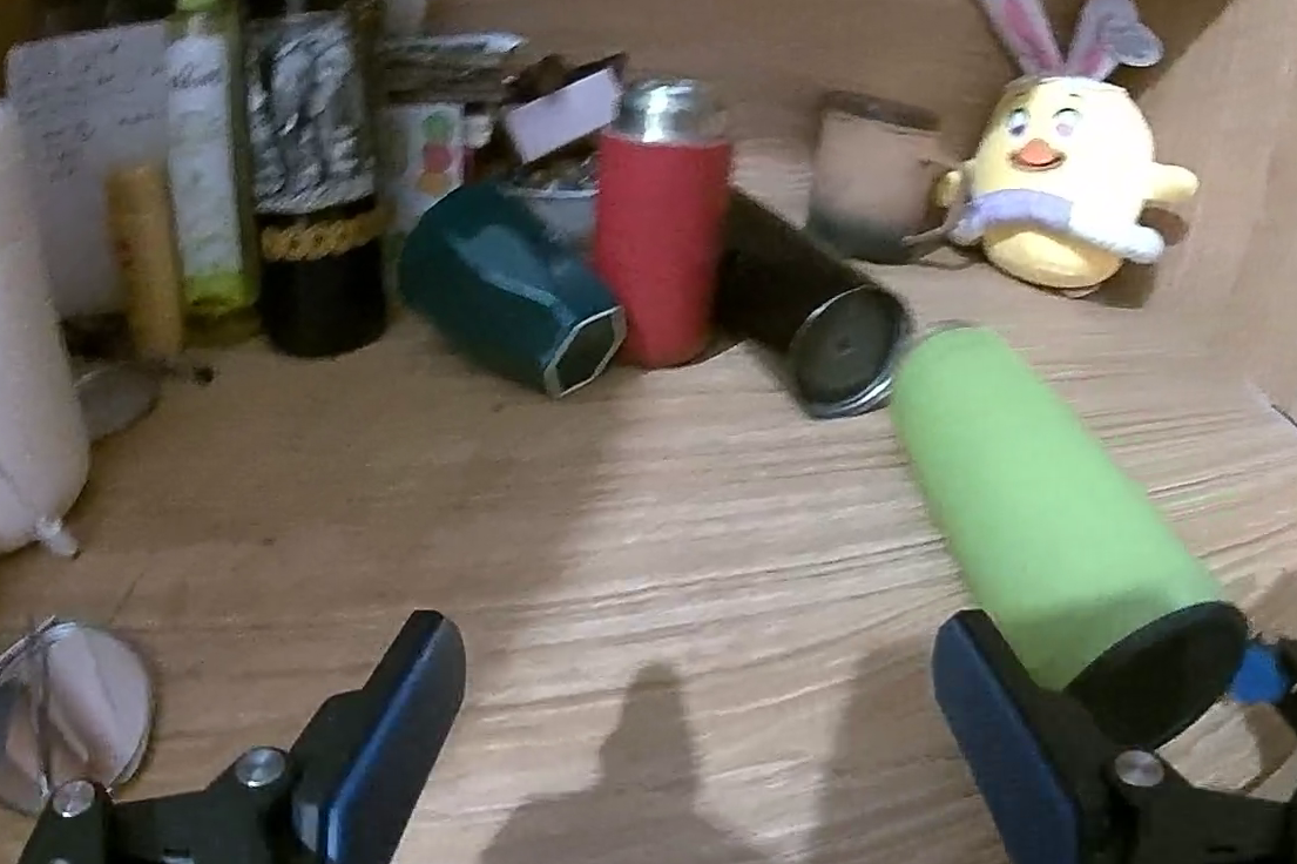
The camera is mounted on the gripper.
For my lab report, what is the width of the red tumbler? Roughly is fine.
Something like 6 cm.
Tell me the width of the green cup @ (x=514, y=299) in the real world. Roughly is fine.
I'd put it at 6 cm.
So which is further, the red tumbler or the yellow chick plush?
The yellow chick plush is further.
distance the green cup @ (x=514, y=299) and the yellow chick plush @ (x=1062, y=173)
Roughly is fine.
They're about 40 cm apart.
